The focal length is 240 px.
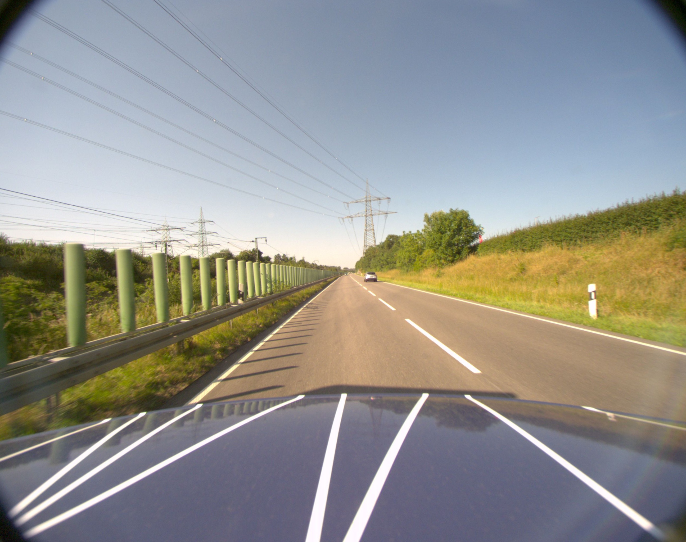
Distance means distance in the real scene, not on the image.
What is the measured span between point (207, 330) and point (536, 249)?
21745mm

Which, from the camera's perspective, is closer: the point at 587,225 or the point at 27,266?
the point at 587,225

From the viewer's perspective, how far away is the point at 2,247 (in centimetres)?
2655

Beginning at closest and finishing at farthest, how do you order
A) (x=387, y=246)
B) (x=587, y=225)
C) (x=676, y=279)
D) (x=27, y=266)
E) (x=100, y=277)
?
(x=676, y=279) < (x=587, y=225) < (x=27, y=266) < (x=100, y=277) < (x=387, y=246)

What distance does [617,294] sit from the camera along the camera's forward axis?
316 inches

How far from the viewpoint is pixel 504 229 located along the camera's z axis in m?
23.9

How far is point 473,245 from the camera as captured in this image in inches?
1134

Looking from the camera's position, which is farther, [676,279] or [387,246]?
[387,246]

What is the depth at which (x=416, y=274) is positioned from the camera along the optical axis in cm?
3493

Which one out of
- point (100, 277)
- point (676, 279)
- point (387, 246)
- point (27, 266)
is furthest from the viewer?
point (387, 246)

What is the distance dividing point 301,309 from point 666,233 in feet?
49.7

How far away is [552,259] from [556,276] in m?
3.07

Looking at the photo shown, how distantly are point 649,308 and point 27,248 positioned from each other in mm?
50518

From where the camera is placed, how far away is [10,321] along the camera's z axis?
4.36 meters

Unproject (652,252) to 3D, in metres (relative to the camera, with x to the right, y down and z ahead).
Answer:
(11.35, -0.78, 8.88)

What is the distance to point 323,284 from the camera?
98.0 feet

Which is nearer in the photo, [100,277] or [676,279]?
[676,279]

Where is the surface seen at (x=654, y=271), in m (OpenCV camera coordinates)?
(10.72, -0.07, 8.31)

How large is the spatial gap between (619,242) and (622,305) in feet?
19.5

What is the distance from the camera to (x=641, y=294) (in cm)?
748

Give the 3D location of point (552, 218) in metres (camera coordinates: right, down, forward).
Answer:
(14.66, -3.90, 16.94)

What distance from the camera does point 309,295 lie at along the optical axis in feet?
55.3

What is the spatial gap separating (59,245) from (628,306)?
56.0 metres
